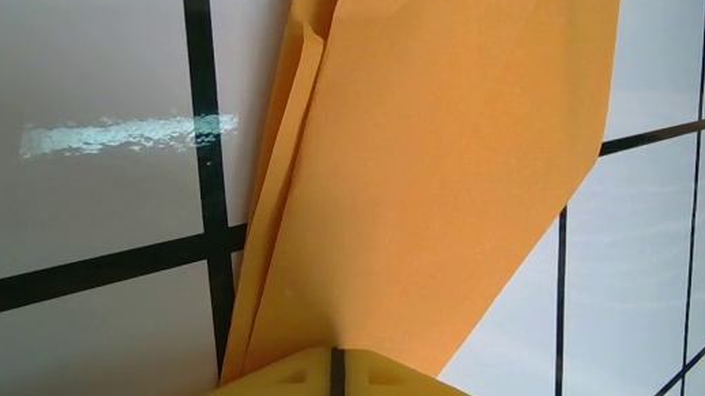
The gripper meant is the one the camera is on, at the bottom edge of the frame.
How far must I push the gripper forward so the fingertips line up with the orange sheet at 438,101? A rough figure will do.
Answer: 3 cm
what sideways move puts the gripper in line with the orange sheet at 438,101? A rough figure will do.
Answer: 2 cm right
